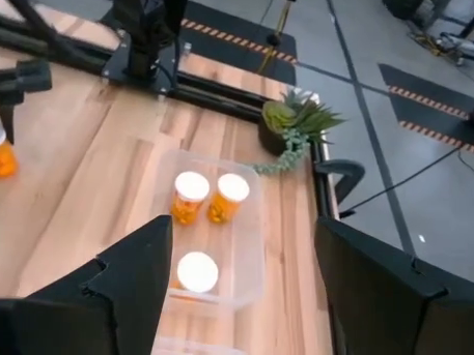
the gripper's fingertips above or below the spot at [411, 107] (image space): below
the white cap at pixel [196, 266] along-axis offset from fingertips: 213 mm
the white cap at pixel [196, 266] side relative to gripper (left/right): left
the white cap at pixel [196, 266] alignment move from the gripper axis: 32 mm left / 173 mm down
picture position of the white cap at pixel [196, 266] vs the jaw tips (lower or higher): lower
